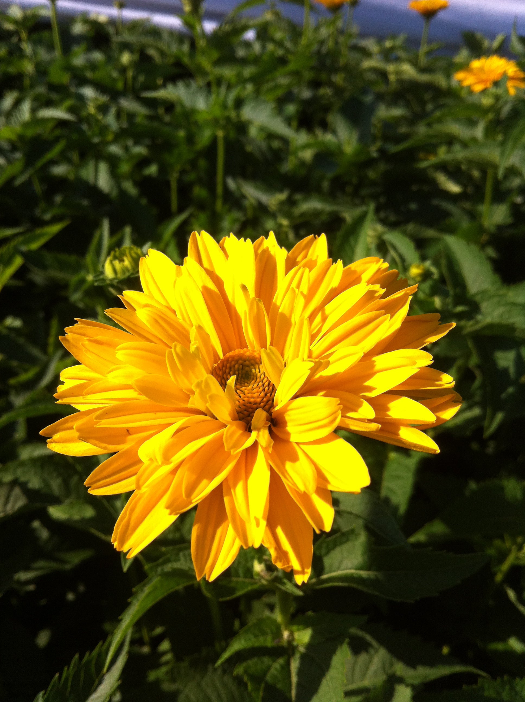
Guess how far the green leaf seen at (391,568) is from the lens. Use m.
About 0.151 m
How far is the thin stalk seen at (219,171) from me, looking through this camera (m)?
About 0.264 m
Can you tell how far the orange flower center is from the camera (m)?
About 0.144 m
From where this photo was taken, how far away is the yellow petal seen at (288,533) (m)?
About 0.125 m
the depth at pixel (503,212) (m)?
About 0.260 m
